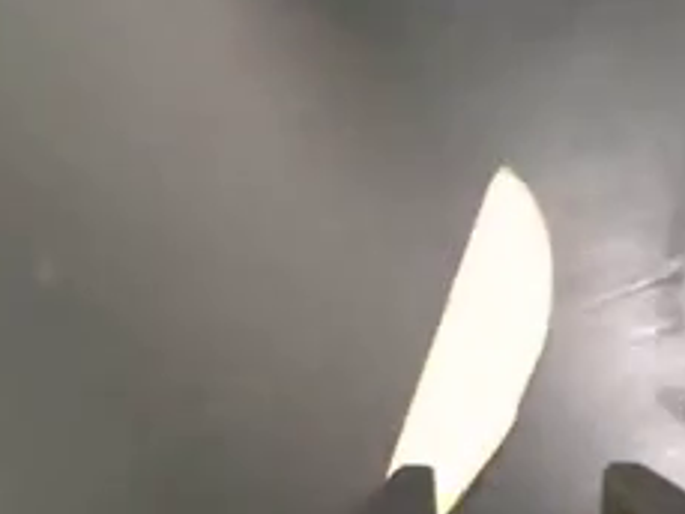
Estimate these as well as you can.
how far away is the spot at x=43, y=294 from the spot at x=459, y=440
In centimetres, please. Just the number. 7.3
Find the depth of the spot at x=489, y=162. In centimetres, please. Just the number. 15.8
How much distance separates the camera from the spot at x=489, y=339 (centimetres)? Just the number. 14.8
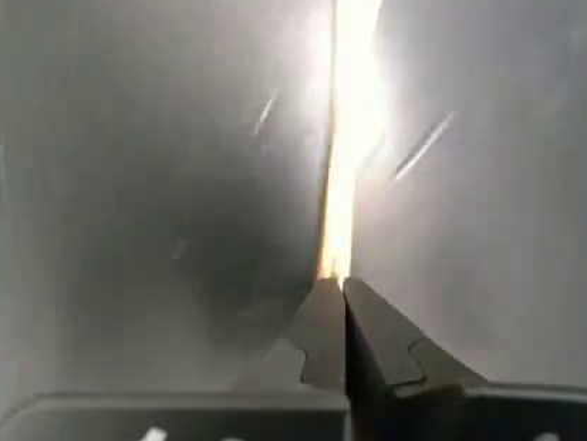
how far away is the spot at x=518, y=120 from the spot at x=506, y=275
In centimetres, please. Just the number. 4.2
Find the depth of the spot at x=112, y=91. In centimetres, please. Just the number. 11.3
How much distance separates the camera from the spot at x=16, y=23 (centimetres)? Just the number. 11.0
